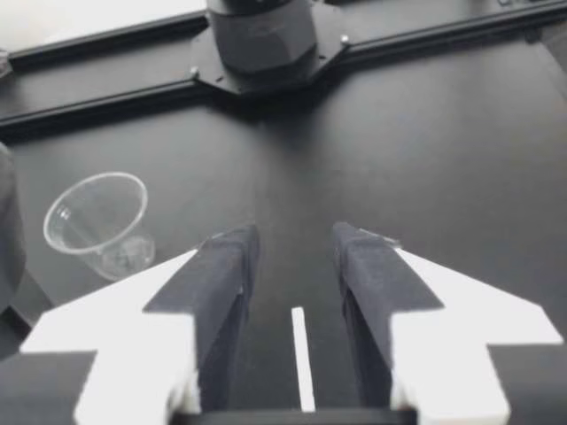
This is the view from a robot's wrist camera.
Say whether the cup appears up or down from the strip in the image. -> up
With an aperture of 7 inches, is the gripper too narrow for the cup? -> nope
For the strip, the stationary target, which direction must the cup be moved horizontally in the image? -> right
